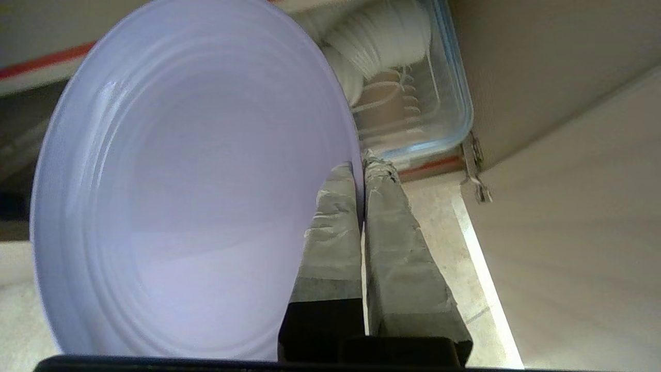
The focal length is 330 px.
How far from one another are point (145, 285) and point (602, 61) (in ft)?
1.00

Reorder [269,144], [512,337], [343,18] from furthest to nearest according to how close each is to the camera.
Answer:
[512,337]
[343,18]
[269,144]

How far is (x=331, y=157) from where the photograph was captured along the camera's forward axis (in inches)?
5.83

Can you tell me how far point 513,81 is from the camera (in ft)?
1.06

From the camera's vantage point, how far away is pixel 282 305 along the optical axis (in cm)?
16.3

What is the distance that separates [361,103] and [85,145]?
1.058 feet

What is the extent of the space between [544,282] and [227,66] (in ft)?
1.29

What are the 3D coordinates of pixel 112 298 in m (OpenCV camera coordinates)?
(-0.124, 0.063, 0.187)

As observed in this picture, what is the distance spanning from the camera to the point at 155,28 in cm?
17.5

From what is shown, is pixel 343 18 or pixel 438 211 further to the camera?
pixel 438 211

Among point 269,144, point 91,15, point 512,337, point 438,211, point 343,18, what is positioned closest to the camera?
point 269,144

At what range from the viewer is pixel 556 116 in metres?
0.27

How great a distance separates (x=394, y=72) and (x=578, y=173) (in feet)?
0.89

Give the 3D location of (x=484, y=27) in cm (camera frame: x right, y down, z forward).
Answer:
(16.2, -16.9, 34.8)

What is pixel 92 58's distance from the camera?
180 millimetres

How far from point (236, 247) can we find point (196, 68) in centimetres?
10.0

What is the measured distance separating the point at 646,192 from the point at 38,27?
425 mm

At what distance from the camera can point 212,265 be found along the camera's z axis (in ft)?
0.59

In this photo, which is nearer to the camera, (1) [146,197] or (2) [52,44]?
(1) [146,197]

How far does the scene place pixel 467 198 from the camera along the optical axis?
1.901 feet

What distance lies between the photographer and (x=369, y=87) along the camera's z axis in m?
0.45

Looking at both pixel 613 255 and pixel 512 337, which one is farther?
pixel 512 337

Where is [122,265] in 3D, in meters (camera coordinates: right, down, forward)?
(-0.121, 0.045, 0.192)
